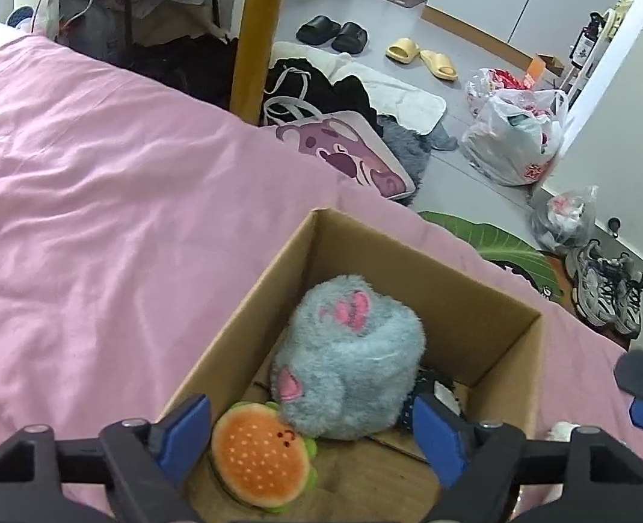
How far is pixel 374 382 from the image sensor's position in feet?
0.75

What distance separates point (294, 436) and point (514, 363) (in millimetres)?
136

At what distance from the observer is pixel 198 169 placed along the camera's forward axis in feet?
1.25

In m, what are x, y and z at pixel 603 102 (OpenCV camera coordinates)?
(0.757, -0.444, 0.979)

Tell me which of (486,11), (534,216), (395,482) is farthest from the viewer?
(486,11)

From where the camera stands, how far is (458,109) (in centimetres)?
152.9

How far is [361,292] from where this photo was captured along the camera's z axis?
0.27 meters

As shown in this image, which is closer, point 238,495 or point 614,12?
point 238,495

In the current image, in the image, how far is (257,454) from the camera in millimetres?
212

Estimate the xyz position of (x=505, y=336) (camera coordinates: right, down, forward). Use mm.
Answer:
(115, 45, 261)

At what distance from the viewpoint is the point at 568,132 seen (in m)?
1.15

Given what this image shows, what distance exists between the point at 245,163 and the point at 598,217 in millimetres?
1221

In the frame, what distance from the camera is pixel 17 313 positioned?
267 mm

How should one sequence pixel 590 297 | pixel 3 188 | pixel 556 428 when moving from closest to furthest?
pixel 556 428, pixel 3 188, pixel 590 297

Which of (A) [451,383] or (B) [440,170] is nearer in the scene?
(A) [451,383]

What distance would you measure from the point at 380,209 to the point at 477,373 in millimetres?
171

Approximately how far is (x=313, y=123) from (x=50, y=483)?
1.07m

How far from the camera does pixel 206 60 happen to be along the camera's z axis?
3.527 ft

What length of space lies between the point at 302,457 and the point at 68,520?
177 millimetres

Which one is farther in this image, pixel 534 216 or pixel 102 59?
pixel 534 216

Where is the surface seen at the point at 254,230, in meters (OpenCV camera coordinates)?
(-0.053, -0.025, 0.356)

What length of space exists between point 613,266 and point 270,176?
3.346 feet

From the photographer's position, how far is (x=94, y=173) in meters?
0.36
